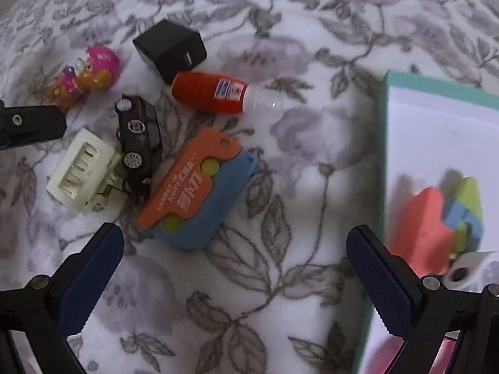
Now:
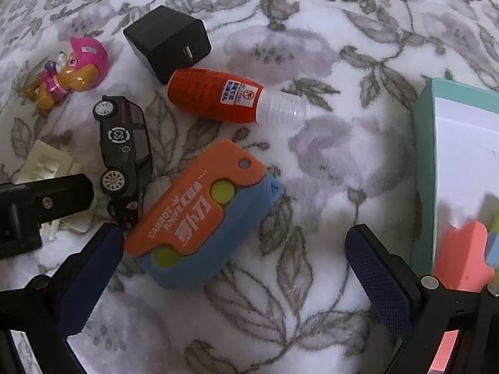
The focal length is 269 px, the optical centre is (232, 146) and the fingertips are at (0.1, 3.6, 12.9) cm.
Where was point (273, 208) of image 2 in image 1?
[257, 180]
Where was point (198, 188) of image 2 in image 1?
[191, 166]
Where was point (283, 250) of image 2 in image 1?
[266, 213]
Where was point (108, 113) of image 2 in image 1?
[127, 109]
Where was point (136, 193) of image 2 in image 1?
[149, 171]
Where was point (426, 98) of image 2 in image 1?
[383, 88]
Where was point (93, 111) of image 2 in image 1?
[115, 107]
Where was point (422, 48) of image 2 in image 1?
[389, 47]
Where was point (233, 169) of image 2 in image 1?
[216, 148]
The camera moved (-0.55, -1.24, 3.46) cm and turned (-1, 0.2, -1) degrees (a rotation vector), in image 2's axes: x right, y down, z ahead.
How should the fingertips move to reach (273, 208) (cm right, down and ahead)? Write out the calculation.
Same point in image 1: (257, 180)
Lens distortion: too large to triangulate
Depth ≈ 12.6 cm
Right of the camera = (x − centre x) × depth ÷ focal length = (273 − 232) × 12.6 ÷ 269 = 1.9 cm
Down from the camera = (y − centre y) × depth ÷ focal length = (208 − 146) × 12.6 ÷ 269 = 2.9 cm
From the fingertips = (right, down, depth) − fingertips = (1.9, 2.9, 12.6) − (0.1, 3.6, 12.9) = (1.8, -0.7, -0.3) cm
Would closing now pinch that exact spot? yes
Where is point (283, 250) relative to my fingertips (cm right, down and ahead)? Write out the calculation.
Same point in image 1: (266, 213)
Lens distortion: too large to triangulate
Depth ≈ 11.7 cm
Right of the camera ≈ 2.3 cm
Down from the camera ≈ 4.8 cm
From the fingertips = (right, down, depth) − fingertips = (2.3, 4.8, 11.7) − (0.1, 3.6, 12.9) = (2.2, 1.2, -1.2) cm
Would closing now pinch that exact spot? maybe
